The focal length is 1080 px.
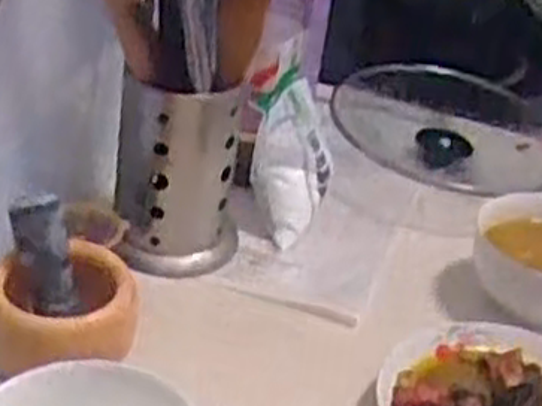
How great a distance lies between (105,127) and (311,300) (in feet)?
0.798

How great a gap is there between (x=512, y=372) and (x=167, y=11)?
0.377 m

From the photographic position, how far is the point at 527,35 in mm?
1306

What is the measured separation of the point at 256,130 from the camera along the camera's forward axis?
0.898 metres

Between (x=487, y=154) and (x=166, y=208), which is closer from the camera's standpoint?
(x=166, y=208)

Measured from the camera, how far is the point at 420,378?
0.803 m

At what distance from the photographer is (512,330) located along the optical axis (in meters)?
0.874

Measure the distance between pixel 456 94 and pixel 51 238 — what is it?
2.131 feet

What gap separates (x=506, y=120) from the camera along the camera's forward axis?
128.7cm

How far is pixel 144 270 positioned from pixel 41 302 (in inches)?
7.77

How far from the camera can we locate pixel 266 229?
3.218 feet

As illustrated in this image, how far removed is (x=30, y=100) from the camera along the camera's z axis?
2.797 ft

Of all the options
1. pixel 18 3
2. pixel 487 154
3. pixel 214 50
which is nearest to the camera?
pixel 18 3

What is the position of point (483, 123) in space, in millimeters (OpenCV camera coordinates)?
(241, -91, 1246)

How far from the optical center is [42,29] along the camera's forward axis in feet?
2.732

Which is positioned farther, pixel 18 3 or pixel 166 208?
pixel 166 208

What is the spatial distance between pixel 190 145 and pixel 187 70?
0.197ft

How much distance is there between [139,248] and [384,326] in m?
0.220

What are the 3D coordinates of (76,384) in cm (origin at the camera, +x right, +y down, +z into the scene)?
(-10.2, 9.6, 56.6)

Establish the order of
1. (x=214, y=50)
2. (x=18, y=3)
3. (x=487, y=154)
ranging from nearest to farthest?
1. (x=18, y=3)
2. (x=214, y=50)
3. (x=487, y=154)

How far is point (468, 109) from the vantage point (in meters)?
1.246

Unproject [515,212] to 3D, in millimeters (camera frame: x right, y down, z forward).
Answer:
(217, 9, 968)
